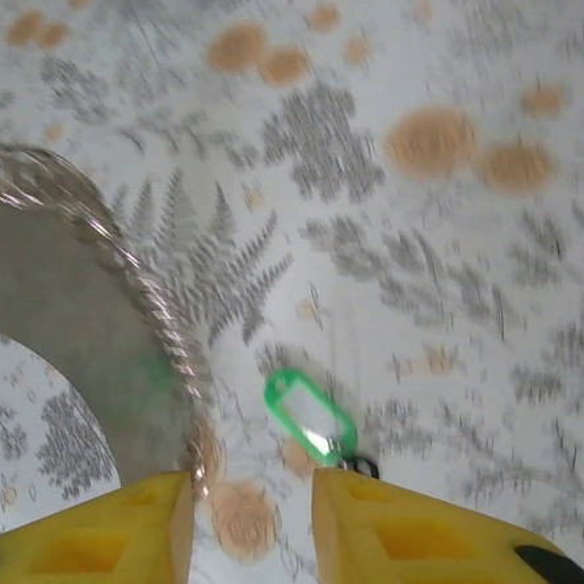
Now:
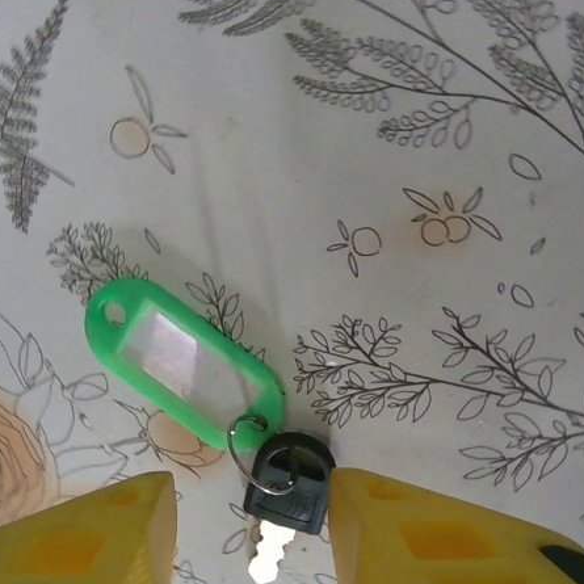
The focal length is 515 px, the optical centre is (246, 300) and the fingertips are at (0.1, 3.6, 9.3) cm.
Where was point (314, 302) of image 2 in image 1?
[377, 391]
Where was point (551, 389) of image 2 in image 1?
[493, 448]
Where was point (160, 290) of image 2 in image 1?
[304, 377]
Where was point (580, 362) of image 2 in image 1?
[506, 436]
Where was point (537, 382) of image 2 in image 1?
[485, 444]
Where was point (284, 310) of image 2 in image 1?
[362, 393]
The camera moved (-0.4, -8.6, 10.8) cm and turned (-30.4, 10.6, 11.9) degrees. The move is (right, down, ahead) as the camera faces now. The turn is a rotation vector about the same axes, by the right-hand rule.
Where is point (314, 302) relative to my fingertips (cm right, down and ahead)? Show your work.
Match in image 1: (377, 391)
Lens distortion: small
Without the rotation = (377, 391) rotated by (30.4, -10.6, -11.9) degrees = (269, 91)
Parallax in y = 91 - 302 = -211 px
Pixels from centre = 91 - 300 = -209 px
Depth = (focal length · move down - pixels from centre · move ahead) / parallax = (515 · (-8.6) - (-209) · 10.8) / (-211) = (-4429 - (-2257.2)) / (-211) = -2171.8 / (-211) = 10.3 cm
Right of the camera = (x - centre x) · depth / focal length = (314 - 246) · 10.3 / 515 = 1.4 cm
Down from the camera = (y - centre y) · depth / focal length = (302 - 300) · 10.3 / 515 = 0.0 cm
From the fingertips = (right, down, depth) - fingertips = (1.4, 0.0, 10.3) - (0.1, 3.6, 9.3) = (1.3, -3.6, 1.0) cm
Between the fingers? no
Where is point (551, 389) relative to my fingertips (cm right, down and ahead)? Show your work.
Match in image 1: (493, 448)
Lens distortion: small
Without the rotation = (493, 448) rotated by (30.4, -10.6, -11.9) degrees = (381, 126)
Parallax in y = 126 - 389 = -263 px
Pixels from centre = 126 - 300 = -174 px
Depth = (focal length · move down - pixels from centre · move ahead) / parallax = (515 · (-8.6) - (-174) · 10.8) / (-263) = (-4429 - (-1879.2)) / (-263) = -2549.8 / (-263) = 9.7 cm
Right of the camera = (x - centre x) · depth / focal length = (551 - 246) · 9.7 / 515 = 5.7 cm
Down from the camera = (y - centre y) · depth / focal length = (389 - 300) · 9.7 / 515 = 1.7 cm
From the fingertips = (right, down, depth) - fingertips = (5.7, 1.7, 9.7) - (0.1, 3.6, 9.3) = (5.6, -1.9, 0.4) cm
Between the fingers? no
